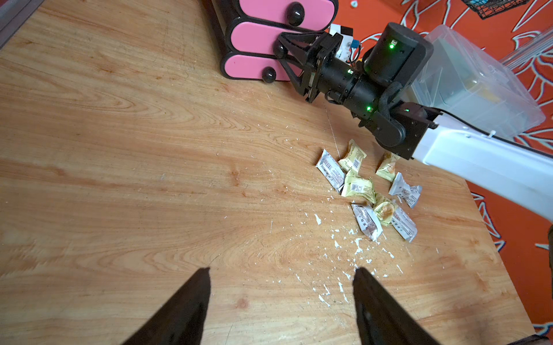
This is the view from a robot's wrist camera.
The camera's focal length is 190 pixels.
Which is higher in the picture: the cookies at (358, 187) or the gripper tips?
The cookies at (358, 187)
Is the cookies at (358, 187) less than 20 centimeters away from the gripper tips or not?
No
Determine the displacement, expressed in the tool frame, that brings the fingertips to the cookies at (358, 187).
16.0 centimeters to the right, then 12.4 centimeters down, then 27.1 centimeters forward
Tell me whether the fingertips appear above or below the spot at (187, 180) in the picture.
Below
